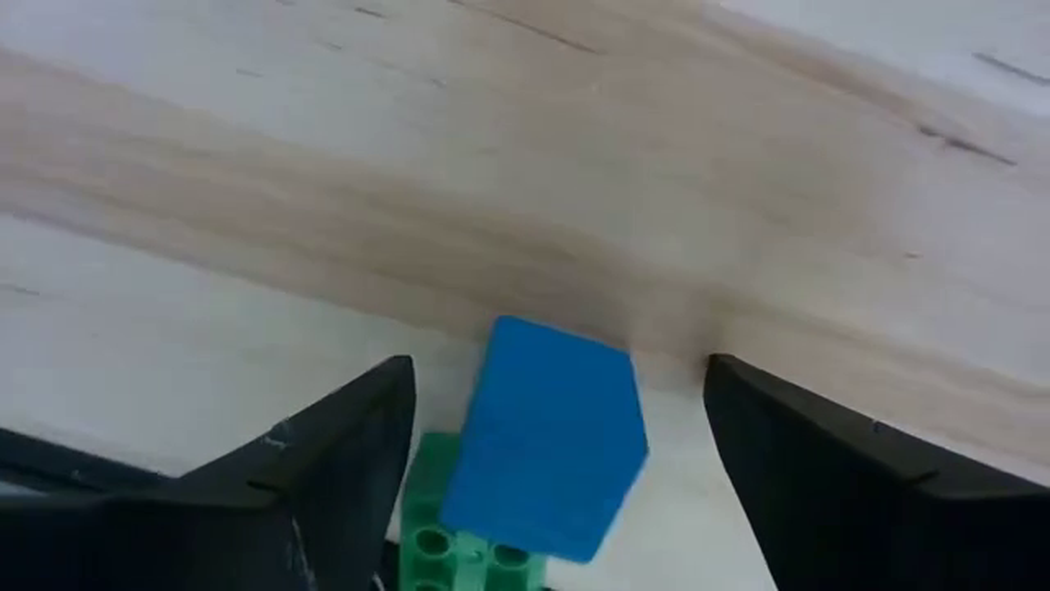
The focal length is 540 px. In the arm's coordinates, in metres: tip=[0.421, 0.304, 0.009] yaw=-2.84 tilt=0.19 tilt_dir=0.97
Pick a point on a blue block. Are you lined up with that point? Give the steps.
Blue block: pixel (552, 437)
Where the gripper would land: (574, 384)
Gap right in the image ≈ -0.003 m
Gap up in the image ≈ 0.001 m
Image right, in the arm's axes = (cos(yaw), sin(yaw)) = (cos(-2.84), sin(-2.84)) = (-0.955, -0.297)
Image up, in the arm's axes = (-sin(yaw), cos(yaw)) = (0.297, -0.955)
Move = gap right × image right + gap up × image up = -0.003 × (-0.955, -0.297) + 0.001 × (0.297, -0.955) = (0.003, 0.000) m
Goal = tip + move = (0.421, 0.304) + (0.003, 0.000) = (0.424, 0.304) m
Distance to move = √(0.003² + 0.000²) = 0.003 m
Lined up (within 0.02 m)? 0.003 < 0.02, so yes
